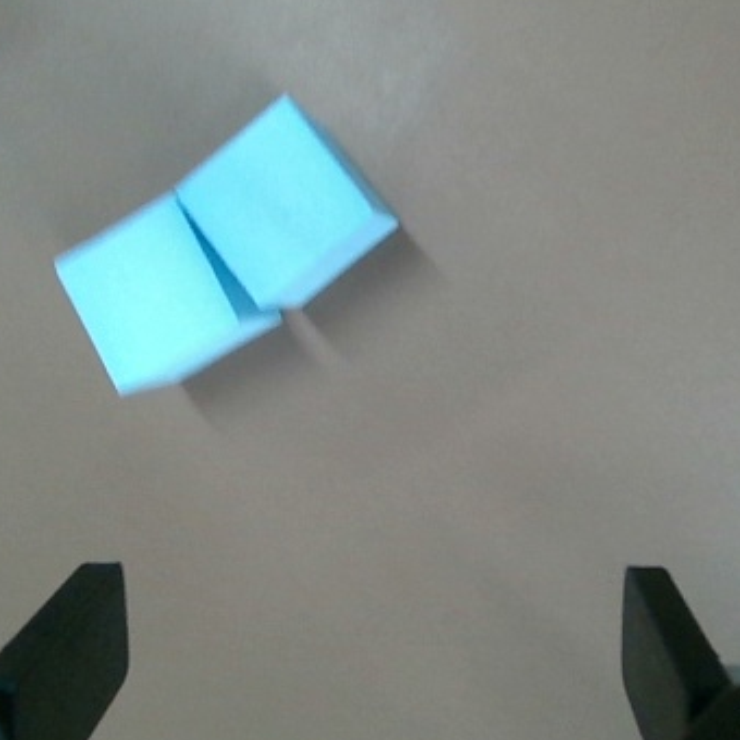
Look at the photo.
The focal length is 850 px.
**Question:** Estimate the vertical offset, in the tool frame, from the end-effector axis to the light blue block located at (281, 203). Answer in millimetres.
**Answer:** Up: 83 mm.

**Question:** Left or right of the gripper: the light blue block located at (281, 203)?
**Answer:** Left.

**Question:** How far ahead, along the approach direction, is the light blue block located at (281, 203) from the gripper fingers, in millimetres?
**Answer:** 179 mm.

